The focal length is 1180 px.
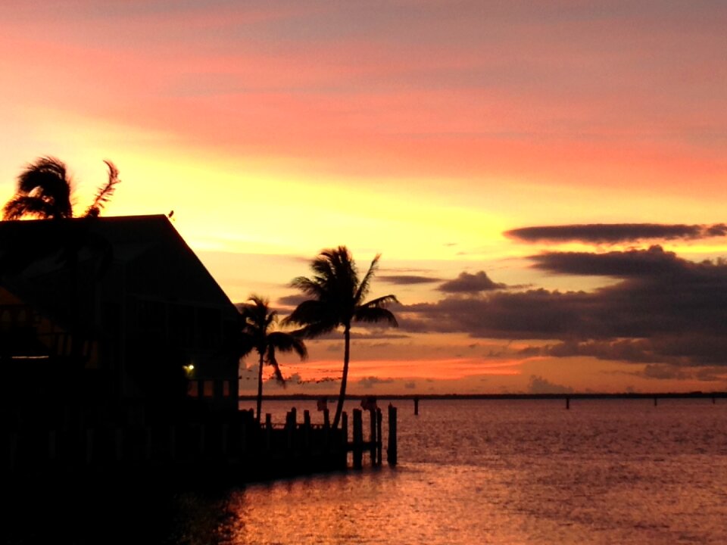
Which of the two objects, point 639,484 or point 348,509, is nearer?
point 348,509

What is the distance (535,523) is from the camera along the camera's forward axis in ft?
149

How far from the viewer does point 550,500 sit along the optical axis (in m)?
54.0

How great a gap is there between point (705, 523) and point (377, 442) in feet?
87.6

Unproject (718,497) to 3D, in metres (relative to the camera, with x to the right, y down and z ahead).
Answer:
(16.90, 10.73, 56.41)

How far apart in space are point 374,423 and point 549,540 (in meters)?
28.1

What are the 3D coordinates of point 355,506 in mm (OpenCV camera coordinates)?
(-326, 9616, 48594)

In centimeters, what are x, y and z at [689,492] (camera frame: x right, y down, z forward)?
(1630, 1100, 5922)

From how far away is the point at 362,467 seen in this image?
66.6m

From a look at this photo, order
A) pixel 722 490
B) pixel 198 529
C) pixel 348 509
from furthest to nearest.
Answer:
pixel 722 490 > pixel 348 509 > pixel 198 529

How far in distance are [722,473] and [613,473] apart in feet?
22.1

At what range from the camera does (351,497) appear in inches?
2035

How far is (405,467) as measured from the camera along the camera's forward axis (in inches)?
2820

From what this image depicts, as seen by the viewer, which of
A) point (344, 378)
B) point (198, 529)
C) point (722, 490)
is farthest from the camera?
point (344, 378)

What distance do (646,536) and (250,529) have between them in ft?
46.6

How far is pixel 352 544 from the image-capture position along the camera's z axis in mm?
38625

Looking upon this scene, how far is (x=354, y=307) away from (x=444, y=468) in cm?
1158

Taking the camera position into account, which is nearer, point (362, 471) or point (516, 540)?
point (516, 540)

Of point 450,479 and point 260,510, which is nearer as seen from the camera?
point 260,510

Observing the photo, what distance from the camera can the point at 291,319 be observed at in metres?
71.4

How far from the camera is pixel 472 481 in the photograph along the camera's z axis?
63.6 meters

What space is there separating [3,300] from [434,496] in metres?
21.1

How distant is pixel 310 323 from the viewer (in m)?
71.6
